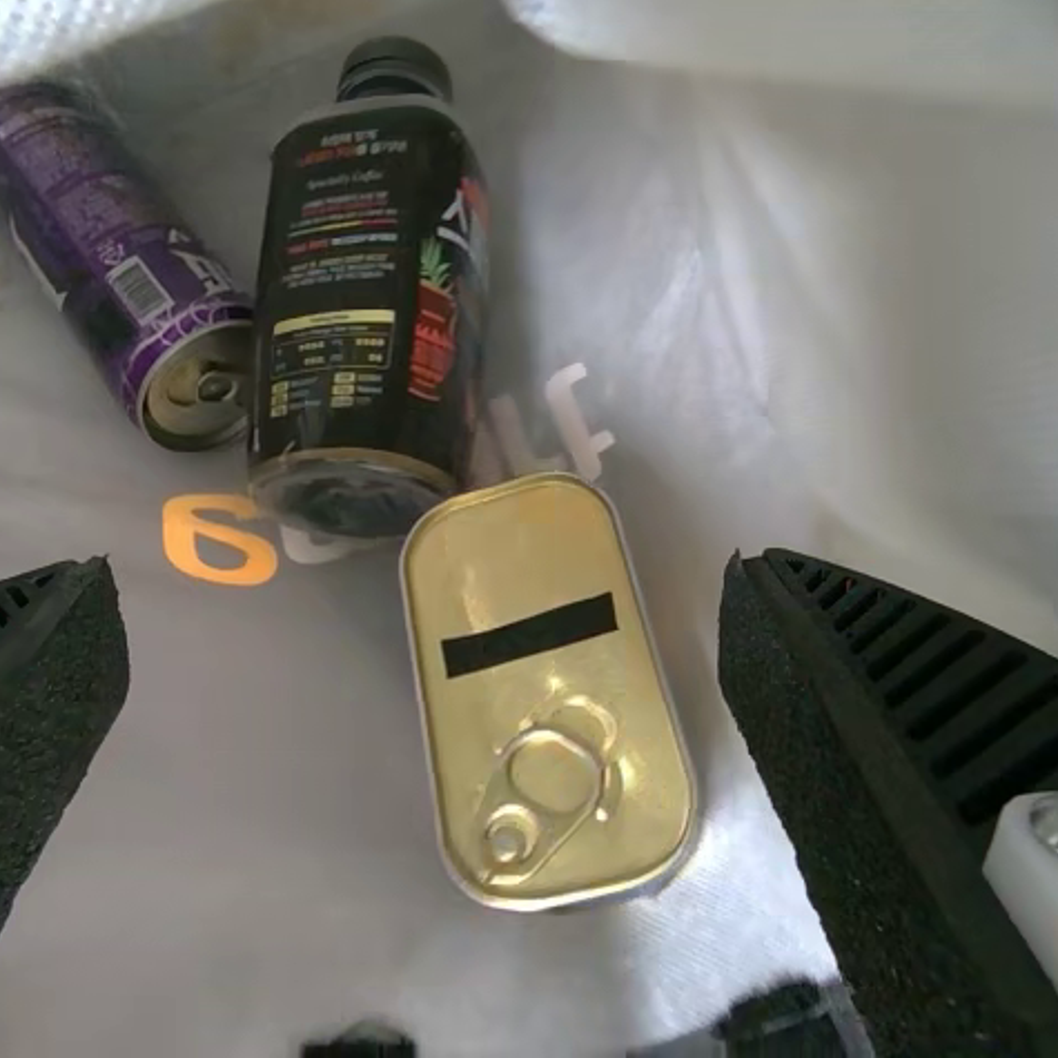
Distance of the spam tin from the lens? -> approximately 20.6 centimetres
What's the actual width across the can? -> approximately 5.5 centimetres
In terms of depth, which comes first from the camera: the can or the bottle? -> the bottle
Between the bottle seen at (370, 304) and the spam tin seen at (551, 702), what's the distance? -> approximately 11.9 centimetres
